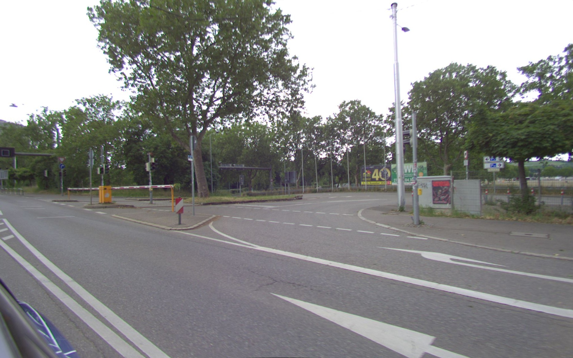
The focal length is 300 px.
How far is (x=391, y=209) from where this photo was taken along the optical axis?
14.7 metres

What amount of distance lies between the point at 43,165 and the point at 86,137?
43.3 feet

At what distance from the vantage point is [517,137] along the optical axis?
28.2 ft

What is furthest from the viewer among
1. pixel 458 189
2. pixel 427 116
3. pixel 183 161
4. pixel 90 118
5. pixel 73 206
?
pixel 90 118

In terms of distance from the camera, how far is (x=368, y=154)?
45002 mm

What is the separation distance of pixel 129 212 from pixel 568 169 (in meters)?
18.1

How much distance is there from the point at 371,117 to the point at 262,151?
26291 millimetres

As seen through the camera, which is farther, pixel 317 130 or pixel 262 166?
pixel 262 166

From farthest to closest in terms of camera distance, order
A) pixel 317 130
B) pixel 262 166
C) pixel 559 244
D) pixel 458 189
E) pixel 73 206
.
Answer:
pixel 262 166 → pixel 317 130 → pixel 73 206 → pixel 458 189 → pixel 559 244

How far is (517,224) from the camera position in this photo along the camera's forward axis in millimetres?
8235

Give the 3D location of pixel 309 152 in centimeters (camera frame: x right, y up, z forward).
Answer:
(481, 434, 5235)

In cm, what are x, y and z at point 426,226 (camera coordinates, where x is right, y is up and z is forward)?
(422, -138, 873)

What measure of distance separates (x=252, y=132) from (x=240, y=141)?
322 centimetres

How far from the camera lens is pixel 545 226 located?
802 cm

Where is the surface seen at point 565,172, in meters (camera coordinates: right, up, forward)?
(8.69, 0.17, 9.13)

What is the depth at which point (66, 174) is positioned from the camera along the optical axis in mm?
39623

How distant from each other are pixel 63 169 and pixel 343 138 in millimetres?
37766

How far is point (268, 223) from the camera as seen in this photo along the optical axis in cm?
1039

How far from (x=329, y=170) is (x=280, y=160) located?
15.4 meters

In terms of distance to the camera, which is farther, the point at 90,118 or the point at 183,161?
the point at 90,118

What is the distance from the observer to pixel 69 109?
48.0 m

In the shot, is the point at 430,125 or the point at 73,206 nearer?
the point at 73,206

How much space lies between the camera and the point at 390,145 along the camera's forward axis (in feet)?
150
